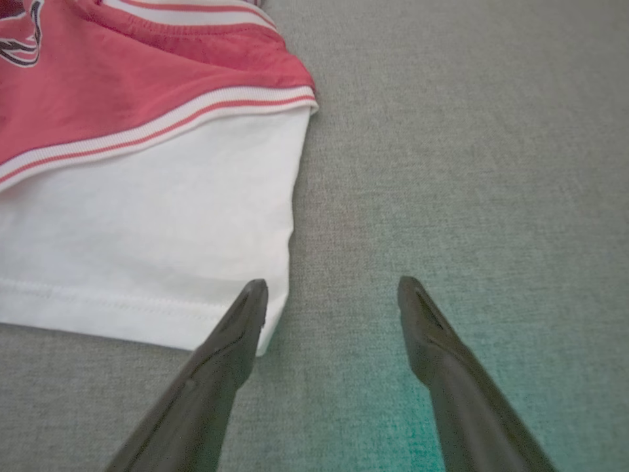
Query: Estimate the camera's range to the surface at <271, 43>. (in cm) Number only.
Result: 19.1
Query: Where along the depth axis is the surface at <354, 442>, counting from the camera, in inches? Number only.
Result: 4.0
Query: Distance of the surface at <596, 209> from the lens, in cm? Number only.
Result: 13.5
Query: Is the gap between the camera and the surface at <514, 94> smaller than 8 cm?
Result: no
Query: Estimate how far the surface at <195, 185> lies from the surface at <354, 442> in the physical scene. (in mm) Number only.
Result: 121
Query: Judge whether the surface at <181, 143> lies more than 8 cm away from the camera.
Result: yes
